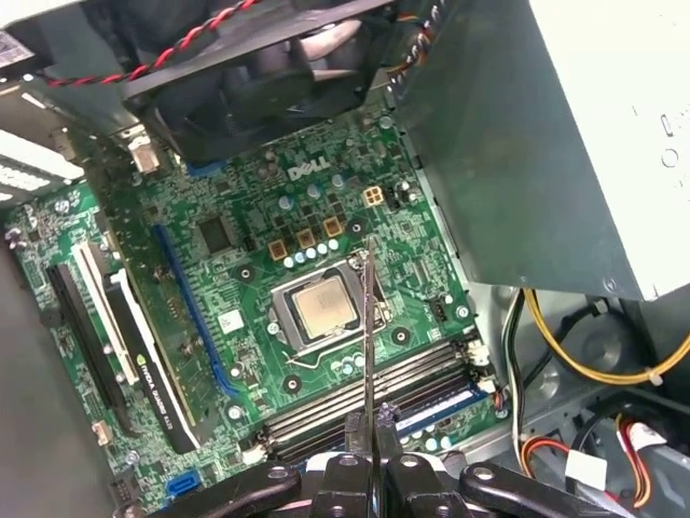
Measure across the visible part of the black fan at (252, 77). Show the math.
Real span ≈ 9.2 cm
Edges: (143, 121), (394, 22)
Apparent span = √((394 - 143)² + (121 - 22)²) = 270 px
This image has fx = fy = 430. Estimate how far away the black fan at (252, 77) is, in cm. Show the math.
Depth = focal length · real span / apparent span = 430 · 9.2 / 270 = 14.7 cm
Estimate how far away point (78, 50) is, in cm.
12.5
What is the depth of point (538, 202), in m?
0.176
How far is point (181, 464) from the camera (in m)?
0.259
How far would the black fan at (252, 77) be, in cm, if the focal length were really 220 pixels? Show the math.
Depth = focal length · real span / apparent span = 220 · 9.2 / 270 = 7.5 cm
